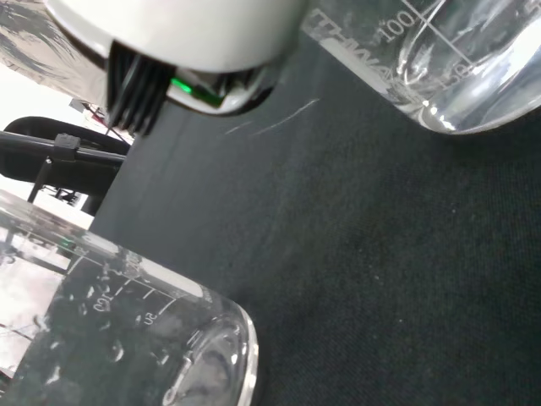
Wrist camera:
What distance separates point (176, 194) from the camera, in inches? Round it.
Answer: 14 in
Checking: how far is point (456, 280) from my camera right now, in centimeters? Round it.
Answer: 11 cm
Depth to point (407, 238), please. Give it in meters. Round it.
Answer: 0.13 m
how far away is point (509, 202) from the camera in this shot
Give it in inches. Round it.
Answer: 4 in
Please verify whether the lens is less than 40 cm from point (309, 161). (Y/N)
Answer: Y
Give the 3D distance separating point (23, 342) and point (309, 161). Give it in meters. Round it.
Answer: 0.12 m
